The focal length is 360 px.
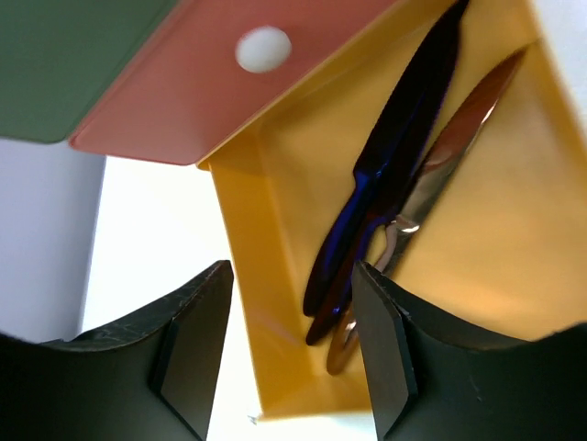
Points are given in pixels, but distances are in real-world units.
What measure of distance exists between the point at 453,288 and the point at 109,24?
201 mm

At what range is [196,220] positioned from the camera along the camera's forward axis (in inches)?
12.94

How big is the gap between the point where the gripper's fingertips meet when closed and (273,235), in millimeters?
108

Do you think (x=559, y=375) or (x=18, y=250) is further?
(x=18, y=250)

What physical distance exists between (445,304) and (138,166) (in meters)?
0.326

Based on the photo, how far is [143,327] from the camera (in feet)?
0.262

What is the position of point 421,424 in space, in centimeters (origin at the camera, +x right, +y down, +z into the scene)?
(2.6, 4.1, 7.1)

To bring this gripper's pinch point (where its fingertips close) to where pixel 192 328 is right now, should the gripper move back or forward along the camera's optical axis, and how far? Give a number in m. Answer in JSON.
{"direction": "back", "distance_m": 0.054}

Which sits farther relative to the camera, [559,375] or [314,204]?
[314,204]

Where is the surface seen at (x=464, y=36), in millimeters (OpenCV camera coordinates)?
(98, -102, 201)

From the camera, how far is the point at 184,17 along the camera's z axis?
11.5 cm

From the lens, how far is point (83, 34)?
0.359 feet

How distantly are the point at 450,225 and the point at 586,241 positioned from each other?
6.1cm

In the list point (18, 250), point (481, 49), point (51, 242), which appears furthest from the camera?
point (51, 242)

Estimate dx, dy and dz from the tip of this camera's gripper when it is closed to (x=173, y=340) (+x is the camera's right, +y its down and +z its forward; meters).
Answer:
(-0.026, 0.007, -0.068)

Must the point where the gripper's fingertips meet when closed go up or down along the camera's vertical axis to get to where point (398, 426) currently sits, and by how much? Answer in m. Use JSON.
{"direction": "down", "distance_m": 0.029}

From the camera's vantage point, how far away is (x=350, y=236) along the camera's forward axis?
0.233 m

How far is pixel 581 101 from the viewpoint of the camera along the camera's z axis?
172 millimetres

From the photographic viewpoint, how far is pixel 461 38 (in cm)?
20.1

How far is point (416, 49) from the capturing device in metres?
0.214

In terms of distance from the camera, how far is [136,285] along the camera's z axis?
381 mm

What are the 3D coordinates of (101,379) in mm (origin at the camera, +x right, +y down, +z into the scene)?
(-28, 23, 52)

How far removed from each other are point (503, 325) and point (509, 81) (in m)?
0.128

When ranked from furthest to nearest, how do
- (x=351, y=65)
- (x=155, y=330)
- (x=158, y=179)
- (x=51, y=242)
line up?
(x=51, y=242) → (x=158, y=179) → (x=351, y=65) → (x=155, y=330)

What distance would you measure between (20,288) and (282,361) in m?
0.378

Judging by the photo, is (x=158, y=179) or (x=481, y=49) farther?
(x=158, y=179)

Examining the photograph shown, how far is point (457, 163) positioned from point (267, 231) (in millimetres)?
126
